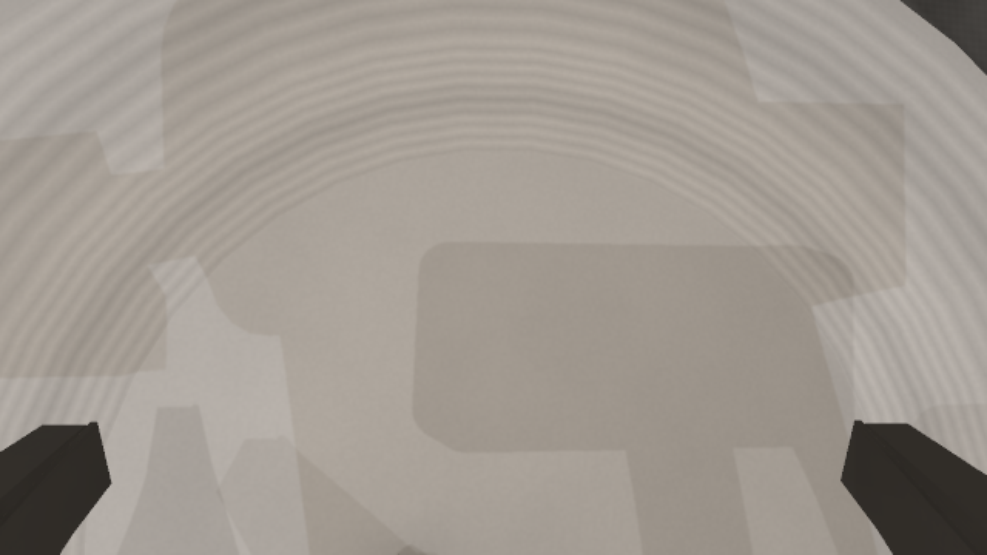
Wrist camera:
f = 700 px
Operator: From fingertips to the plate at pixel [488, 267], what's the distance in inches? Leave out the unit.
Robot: 1.4
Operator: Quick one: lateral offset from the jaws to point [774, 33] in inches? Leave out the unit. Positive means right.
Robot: 1.9
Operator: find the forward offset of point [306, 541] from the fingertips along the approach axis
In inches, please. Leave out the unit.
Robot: 0.4
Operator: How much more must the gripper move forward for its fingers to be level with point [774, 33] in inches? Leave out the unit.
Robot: 1.9
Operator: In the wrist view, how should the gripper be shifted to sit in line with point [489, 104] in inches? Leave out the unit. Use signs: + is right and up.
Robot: [0.1, 1.3]
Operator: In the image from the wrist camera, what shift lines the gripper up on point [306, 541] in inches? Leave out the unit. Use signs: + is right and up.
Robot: [-1.0, -0.9]
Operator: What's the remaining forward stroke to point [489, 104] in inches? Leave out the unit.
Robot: 1.7
